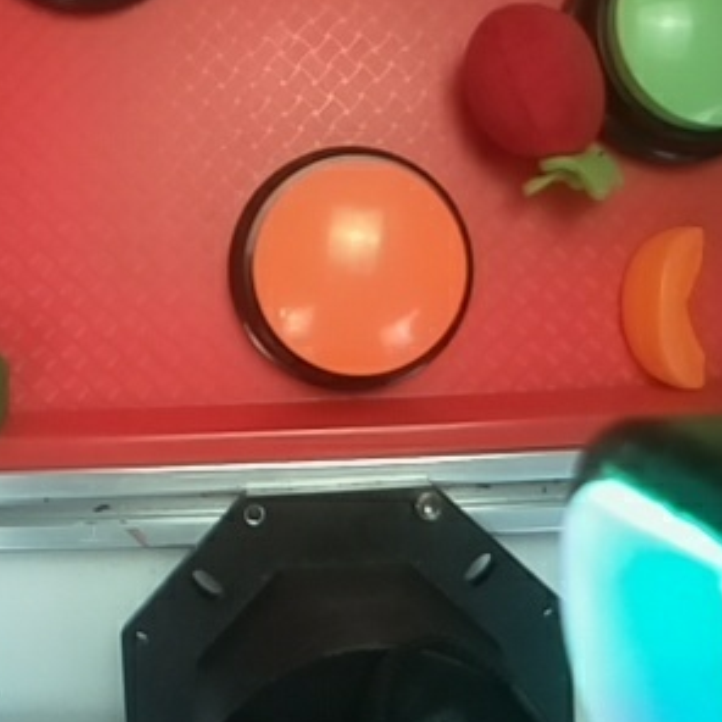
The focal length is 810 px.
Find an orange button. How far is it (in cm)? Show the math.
Pixel: (359, 267)
Endpoints: (230, 268), (471, 268)
Size in the image = 471 - 230 = 241 px
Actual size ≈ 8.1 cm
Distance from the camera = focal length · actual size / size in the image = 810 · 8.1 / 241 = 27.2 cm
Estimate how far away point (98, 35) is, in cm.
30.3
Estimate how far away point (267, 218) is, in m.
0.268
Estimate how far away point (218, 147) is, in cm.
30.1
